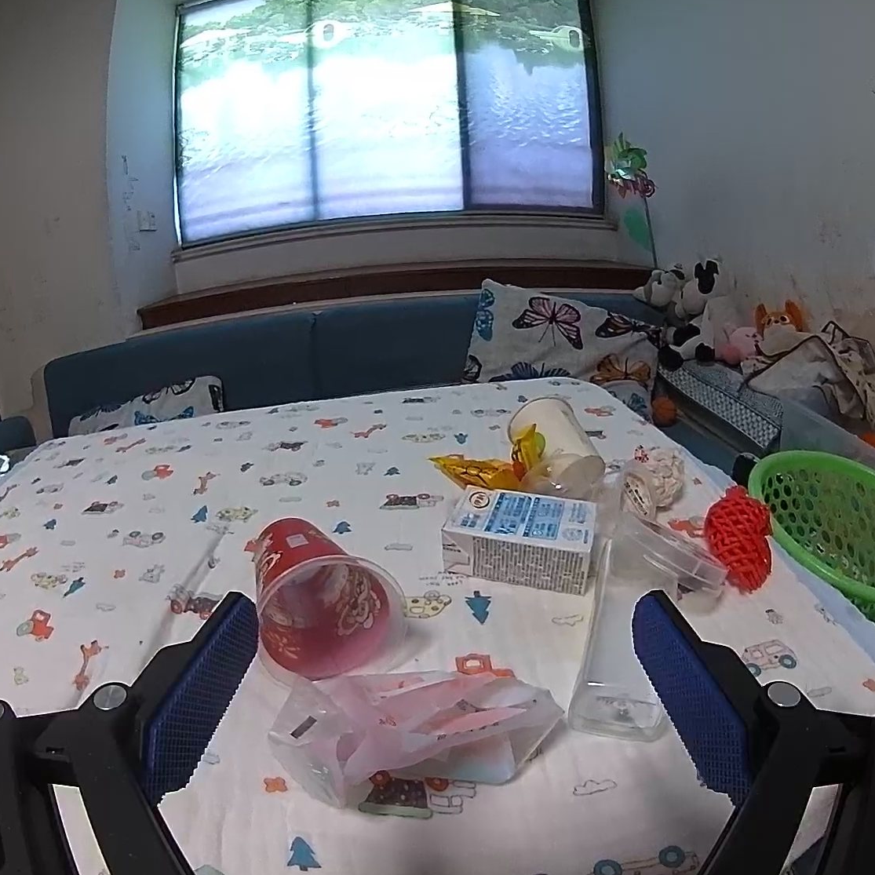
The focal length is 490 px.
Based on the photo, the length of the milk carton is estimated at 10.5 cm.
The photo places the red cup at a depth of 30.4 cm.
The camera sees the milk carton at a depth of 32.5 cm.
